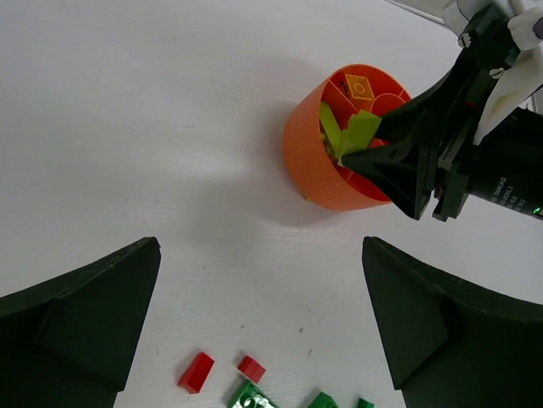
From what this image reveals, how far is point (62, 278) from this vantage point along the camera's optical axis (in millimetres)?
98

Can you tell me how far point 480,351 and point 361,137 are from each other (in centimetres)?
22.7

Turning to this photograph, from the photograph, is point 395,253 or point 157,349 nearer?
point 395,253

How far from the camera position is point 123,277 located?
0.381 feet

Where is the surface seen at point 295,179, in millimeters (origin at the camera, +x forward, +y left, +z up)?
(389, -27, 27)

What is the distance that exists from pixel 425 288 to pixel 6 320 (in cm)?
9.5

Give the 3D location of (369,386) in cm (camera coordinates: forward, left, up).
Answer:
(40.8, -11.8, -22.0)

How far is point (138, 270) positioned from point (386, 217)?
1.299 feet

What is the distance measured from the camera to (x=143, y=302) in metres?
0.134

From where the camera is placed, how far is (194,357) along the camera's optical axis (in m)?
0.327

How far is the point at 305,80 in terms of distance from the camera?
447mm

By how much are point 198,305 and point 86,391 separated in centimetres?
25.0

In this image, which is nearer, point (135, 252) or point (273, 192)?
point (135, 252)

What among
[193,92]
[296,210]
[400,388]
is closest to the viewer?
[400,388]

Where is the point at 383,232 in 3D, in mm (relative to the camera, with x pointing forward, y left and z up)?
(460, -151, -38)

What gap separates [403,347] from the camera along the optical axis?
0.105 m

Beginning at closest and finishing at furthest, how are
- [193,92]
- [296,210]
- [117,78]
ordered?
[117,78] → [193,92] → [296,210]

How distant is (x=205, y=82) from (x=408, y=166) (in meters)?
0.252

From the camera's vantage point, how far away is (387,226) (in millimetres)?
466

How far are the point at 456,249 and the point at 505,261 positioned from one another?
12.4 centimetres

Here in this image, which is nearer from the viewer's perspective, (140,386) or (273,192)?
(140,386)

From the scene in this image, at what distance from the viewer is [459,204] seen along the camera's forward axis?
21.8cm

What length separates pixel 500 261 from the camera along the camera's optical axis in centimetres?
56.4
